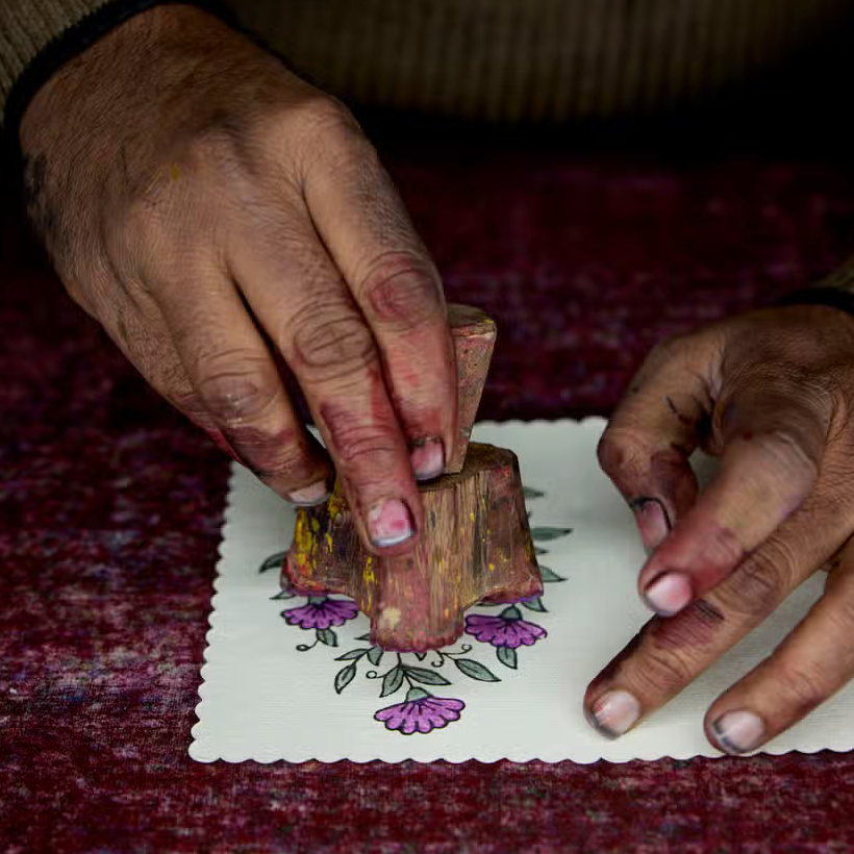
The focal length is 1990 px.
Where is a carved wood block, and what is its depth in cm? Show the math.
Pixel: (448, 539)
Endpoints: (373, 639), (495, 327)
Size in the image = √((495 − 373)² + (639 − 327)²) = 335 px
True size ≈ 7.3 cm
Depth = focal length × true size / size in the image = 1990 × 7.3 / 335 = 43.4 cm
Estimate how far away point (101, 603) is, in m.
0.459
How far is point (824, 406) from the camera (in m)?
0.428
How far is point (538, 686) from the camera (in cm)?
42.6
